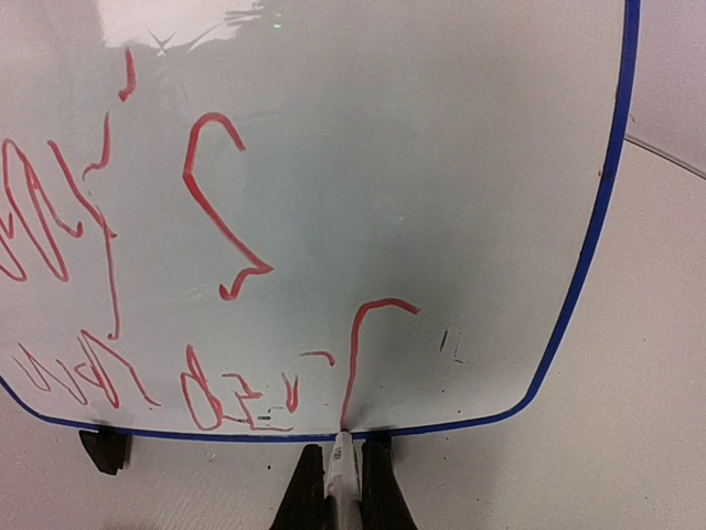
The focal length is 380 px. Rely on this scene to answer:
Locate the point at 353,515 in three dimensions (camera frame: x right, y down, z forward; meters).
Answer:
(0.002, 0.053, 0.070)

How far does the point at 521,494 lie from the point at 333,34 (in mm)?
221

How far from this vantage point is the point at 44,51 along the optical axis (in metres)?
0.070

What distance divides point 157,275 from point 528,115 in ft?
0.399

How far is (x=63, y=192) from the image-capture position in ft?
0.316

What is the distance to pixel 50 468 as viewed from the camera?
0.579 ft

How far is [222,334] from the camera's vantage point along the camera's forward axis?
0.429 ft

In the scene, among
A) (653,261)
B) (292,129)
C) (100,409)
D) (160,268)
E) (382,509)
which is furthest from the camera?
(653,261)

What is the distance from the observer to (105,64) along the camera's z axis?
7.6 centimetres

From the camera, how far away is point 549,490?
0.165 meters

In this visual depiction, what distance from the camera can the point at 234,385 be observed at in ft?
0.489

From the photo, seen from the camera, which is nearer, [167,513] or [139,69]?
[139,69]

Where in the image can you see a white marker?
[343, 464]

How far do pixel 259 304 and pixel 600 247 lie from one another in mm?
261

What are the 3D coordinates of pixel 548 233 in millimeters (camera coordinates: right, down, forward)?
(64, -11, 107)

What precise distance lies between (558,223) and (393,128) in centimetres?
6.0

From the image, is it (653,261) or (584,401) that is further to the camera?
(653,261)

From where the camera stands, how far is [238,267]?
4.50 inches
